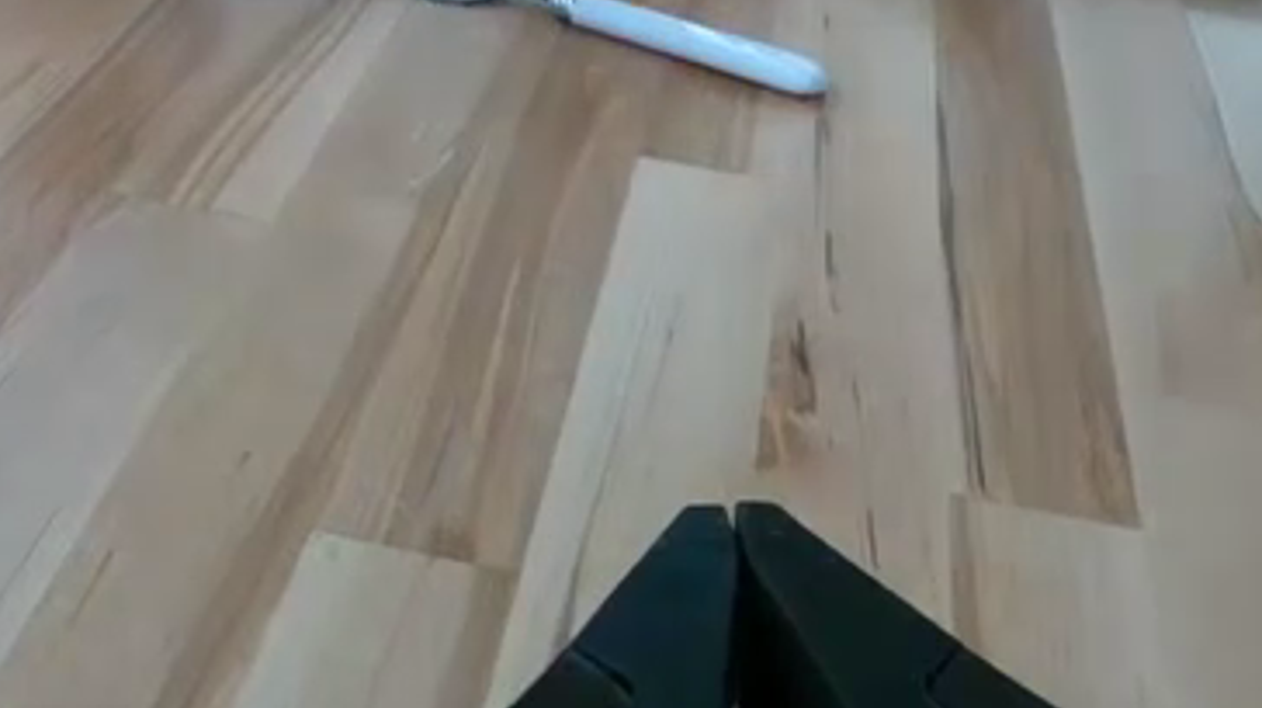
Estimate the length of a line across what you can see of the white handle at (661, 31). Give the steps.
Physical size ≈ 8.7 cm
Endpoints: (571, 2), (825, 84)
Size in the image = sqrt((825 - 571)^2 + (84 - 2)^2) = 267 px
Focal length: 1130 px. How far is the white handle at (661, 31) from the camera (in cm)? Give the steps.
Depth = focal length * physical size / size in the image = 1130 * 8.7 / 267 = 36.8 cm
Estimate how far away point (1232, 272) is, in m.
0.316
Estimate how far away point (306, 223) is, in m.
0.292
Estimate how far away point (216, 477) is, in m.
0.236
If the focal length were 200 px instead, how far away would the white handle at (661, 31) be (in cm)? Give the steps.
Depth = focal length * physical size / size in the image = 200 * 8.7 / 267 = 6.5 cm
